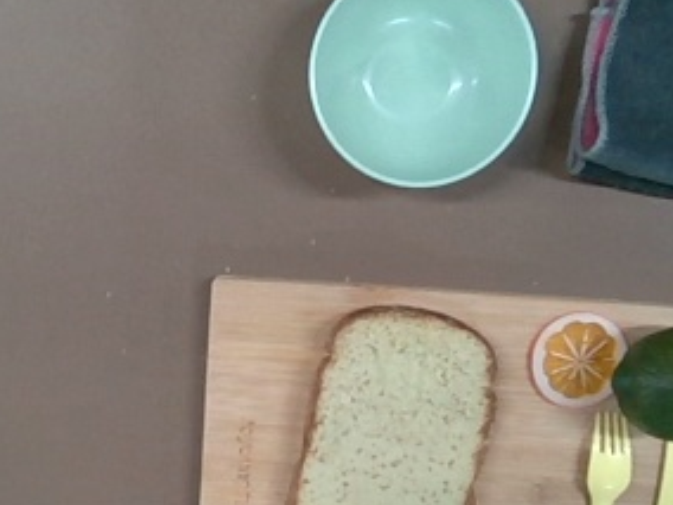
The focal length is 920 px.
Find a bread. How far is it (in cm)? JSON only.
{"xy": [401, 413], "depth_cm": 54.9}
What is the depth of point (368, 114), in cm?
53.0
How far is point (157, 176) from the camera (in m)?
0.560
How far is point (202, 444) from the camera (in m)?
0.591
